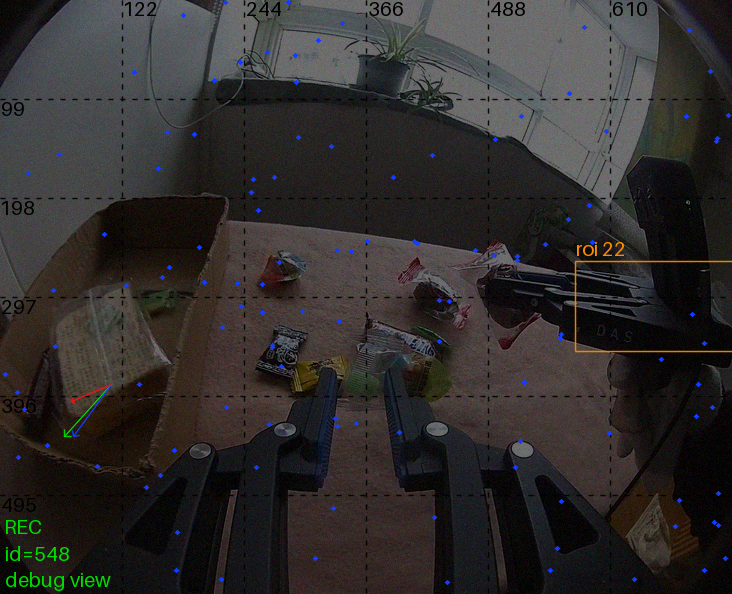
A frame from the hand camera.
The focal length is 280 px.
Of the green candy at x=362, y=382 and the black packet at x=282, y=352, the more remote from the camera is the black packet.
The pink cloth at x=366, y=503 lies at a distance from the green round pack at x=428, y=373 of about 11 centimetres.
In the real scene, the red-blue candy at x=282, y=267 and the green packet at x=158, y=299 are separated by 12 centimetres, point to point.
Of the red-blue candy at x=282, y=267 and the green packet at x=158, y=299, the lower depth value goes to the green packet.
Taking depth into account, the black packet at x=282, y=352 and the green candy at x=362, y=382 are 10 centimetres apart.
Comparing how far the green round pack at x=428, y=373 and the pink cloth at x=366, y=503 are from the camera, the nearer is the pink cloth.
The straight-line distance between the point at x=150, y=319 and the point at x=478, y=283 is 25 centimetres.
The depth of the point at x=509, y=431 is 20 centimetres.
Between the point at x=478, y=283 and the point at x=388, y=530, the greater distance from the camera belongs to the point at x=478, y=283.
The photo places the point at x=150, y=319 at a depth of 18 centimetres.
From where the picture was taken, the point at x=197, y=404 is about 16 centimetres away.
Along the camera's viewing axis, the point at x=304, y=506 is 13 centimetres out.
